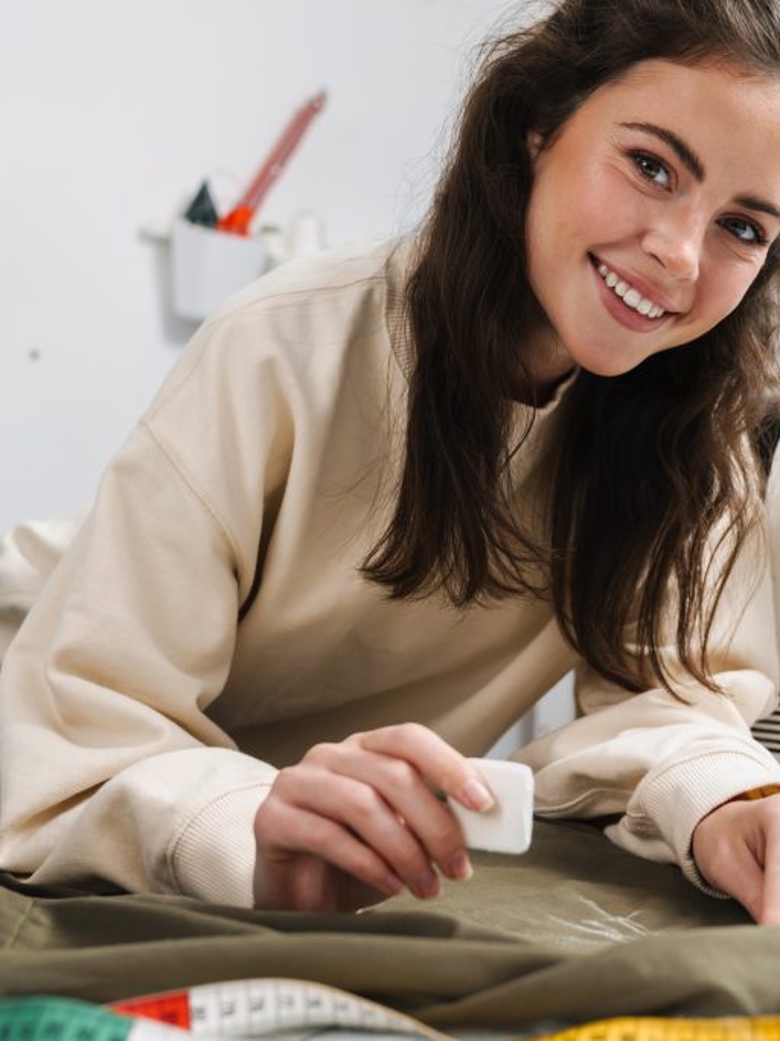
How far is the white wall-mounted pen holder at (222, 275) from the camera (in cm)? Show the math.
Edges: (167, 265), (269, 265)
Real size across the view: about 14.4 cm
Apparent size = 269 - 167 = 102 px
Focal length: about 1340 px
Depth = focal length * real size / apparent size = 1340 * 14.4 / 102 = 189.2 cm
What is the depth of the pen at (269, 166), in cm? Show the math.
Edges: (318, 90), (233, 235)
Real size across the view: about 24.7 cm
Apparent size = sqrt((318 - 233)^2 + (235 - 90)^2) = 168 px
Depth = focal length * real size / apparent size = 1340 * 24.7 / 168 = 197.0 cm
